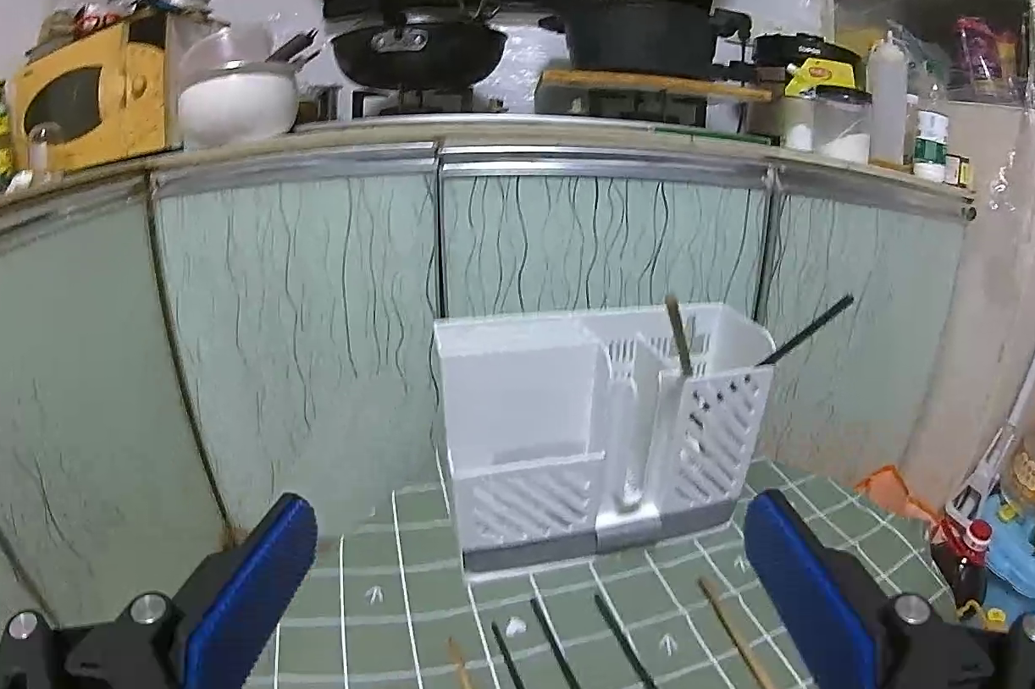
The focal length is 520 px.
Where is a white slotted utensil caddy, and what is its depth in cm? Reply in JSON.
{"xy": [581, 439], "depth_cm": 35.3}
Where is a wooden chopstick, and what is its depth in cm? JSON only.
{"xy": [746, 653], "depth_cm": 29.8}
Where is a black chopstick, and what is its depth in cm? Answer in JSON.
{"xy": [647, 680], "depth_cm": 28.7}
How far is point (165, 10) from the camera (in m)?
0.63
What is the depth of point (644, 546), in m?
0.40
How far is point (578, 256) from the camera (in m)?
0.67
